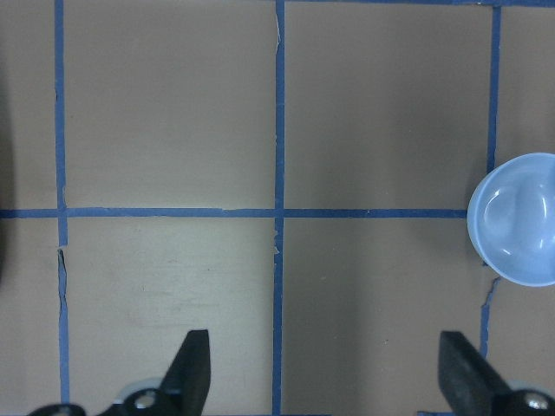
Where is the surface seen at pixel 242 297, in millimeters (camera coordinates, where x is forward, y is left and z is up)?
(461, 45, -104)

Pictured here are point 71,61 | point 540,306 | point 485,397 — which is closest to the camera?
point 485,397

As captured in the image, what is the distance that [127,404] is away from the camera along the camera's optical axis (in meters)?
0.103

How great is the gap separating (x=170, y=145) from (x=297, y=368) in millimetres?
296

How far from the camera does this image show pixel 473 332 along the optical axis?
0.470 metres

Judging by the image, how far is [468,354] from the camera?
126 mm

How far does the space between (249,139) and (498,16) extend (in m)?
0.311

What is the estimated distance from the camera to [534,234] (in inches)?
17.93

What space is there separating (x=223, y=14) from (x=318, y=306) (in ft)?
1.132

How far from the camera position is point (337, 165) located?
454 millimetres

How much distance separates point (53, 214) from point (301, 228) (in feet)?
0.920

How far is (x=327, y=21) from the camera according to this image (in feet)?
1.455

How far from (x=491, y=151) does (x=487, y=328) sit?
20.8 cm

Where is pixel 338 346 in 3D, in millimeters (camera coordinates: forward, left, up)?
(467, -67, -162)

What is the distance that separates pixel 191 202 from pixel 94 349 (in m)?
0.204

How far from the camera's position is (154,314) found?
0.460 meters

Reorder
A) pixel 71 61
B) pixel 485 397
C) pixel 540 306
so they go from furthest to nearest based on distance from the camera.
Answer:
1. pixel 540 306
2. pixel 71 61
3. pixel 485 397

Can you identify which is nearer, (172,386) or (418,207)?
(172,386)

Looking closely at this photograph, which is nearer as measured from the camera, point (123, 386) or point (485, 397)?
point (485, 397)

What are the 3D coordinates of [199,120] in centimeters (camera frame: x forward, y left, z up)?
(44.8, 9.2, 9.7)

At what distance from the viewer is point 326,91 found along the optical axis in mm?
448

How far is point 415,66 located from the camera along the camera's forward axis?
44.8 centimetres

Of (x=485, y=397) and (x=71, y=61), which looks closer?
(x=485, y=397)
